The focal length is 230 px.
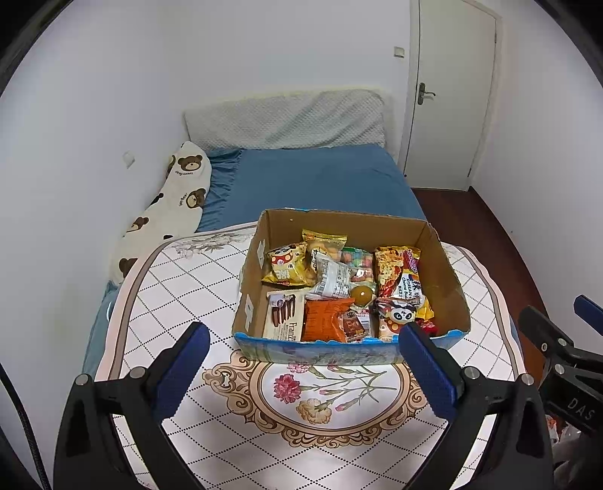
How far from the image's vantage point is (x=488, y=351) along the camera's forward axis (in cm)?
30.8

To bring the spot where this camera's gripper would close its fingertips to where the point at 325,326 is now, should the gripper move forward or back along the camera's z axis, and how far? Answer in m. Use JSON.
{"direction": "forward", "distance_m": 0.190}

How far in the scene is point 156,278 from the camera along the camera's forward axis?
0.409 m

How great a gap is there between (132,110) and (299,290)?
134.7 cm

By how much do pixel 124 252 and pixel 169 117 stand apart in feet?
3.279

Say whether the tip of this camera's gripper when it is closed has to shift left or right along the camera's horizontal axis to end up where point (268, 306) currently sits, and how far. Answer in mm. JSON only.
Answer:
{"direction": "left", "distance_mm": 56}

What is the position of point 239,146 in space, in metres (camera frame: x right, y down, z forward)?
(-0.468, -0.811, 1.546)

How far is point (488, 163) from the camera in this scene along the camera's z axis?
1.475 m

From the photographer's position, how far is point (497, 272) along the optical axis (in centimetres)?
125.4

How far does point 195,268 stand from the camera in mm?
435

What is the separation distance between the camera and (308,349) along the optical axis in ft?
0.878

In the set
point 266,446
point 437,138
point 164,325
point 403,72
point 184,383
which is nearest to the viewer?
point 184,383

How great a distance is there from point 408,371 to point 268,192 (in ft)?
3.645

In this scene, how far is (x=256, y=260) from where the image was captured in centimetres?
38.7

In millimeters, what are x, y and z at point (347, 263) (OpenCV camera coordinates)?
(85, 16, 439)

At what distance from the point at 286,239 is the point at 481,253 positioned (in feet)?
5.425

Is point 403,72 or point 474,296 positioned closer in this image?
point 474,296

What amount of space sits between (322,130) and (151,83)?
49.00 inches

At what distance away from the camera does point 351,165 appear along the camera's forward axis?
136.5 cm

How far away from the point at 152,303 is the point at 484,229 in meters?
2.214

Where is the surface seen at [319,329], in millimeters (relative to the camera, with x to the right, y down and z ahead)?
(25, 107, 323)

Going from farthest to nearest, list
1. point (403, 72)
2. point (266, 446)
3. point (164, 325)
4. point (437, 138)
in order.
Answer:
point (437, 138)
point (403, 72)
point (164, 325)
point (266, 446)

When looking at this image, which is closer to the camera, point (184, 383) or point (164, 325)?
point (184, 383)

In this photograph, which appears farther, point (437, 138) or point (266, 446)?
point (437, 138)

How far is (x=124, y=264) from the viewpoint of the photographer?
0.820m

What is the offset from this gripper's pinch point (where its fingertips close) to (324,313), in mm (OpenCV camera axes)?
(32, 51, 202)

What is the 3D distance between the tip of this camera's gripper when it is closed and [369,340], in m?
0.159
